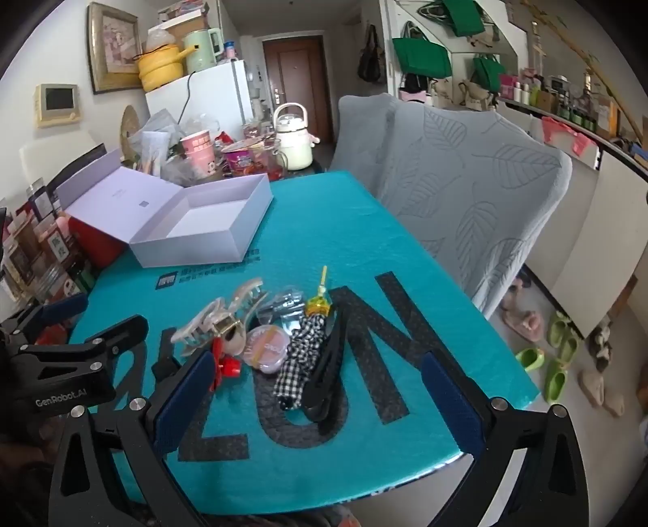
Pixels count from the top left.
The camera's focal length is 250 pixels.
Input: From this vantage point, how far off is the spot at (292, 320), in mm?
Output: 270
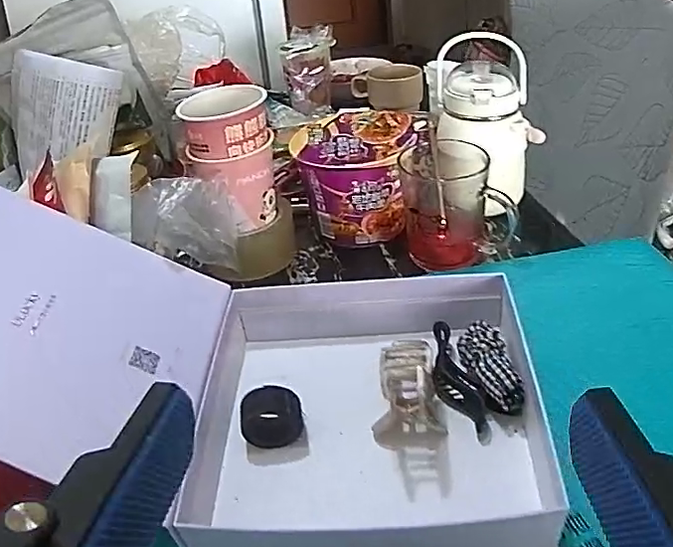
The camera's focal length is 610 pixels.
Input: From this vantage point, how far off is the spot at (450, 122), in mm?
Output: 610
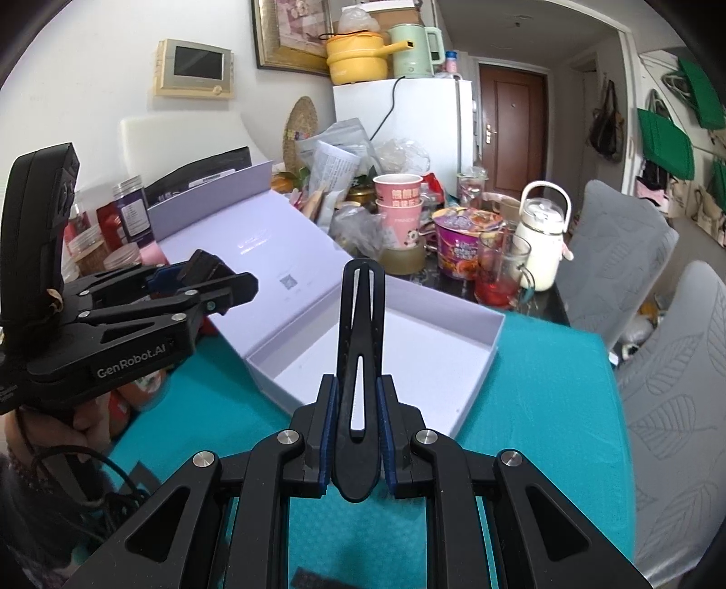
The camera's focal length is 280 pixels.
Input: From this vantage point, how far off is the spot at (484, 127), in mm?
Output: 2766
